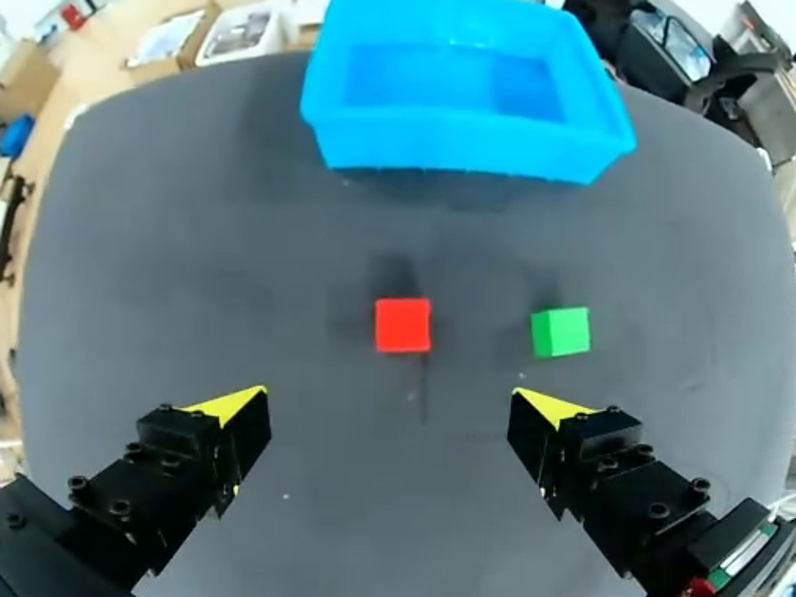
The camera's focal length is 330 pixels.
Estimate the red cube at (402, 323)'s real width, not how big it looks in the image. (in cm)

I'd put it at 3.3cm.

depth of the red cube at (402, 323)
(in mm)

190mm from the camera.

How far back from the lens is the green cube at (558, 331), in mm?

Depth: 189mm.

